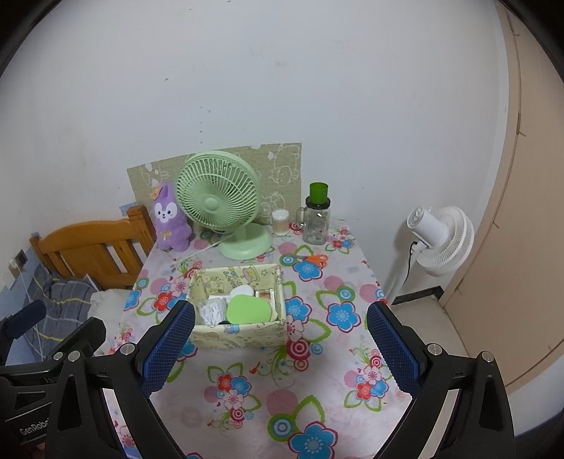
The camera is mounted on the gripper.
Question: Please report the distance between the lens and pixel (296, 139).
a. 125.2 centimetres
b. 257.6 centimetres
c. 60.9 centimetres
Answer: c. 60.9 centimetres

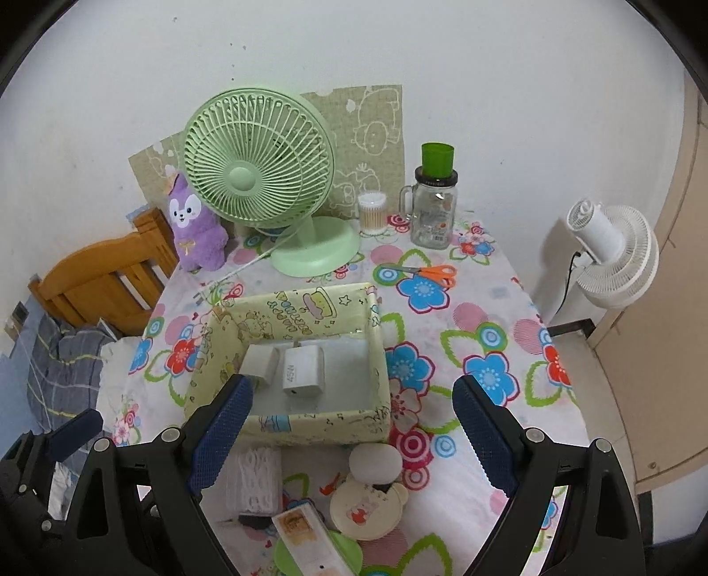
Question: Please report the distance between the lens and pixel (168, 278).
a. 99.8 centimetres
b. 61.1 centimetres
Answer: b. 61.1 centimetres

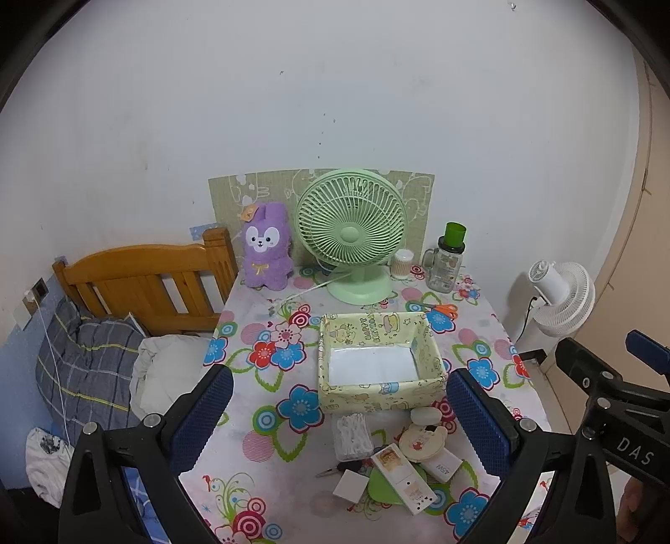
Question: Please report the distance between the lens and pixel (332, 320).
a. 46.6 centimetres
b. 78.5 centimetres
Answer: a. 46.6 centimetres

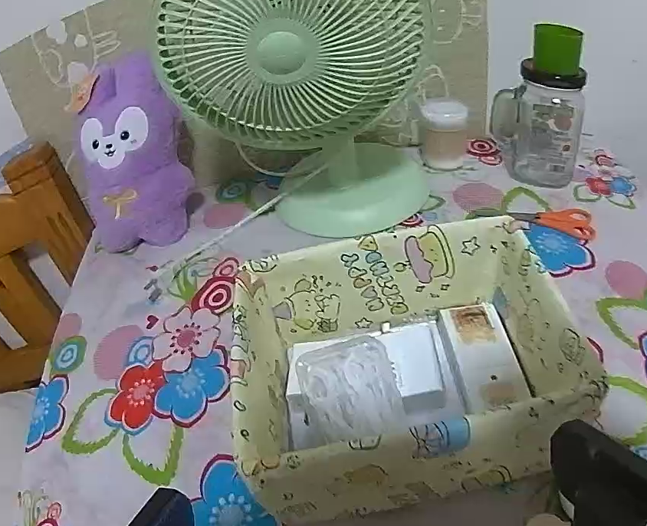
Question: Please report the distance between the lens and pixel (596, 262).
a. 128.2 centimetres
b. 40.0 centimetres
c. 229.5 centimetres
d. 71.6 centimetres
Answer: b. 40.0 centimetres

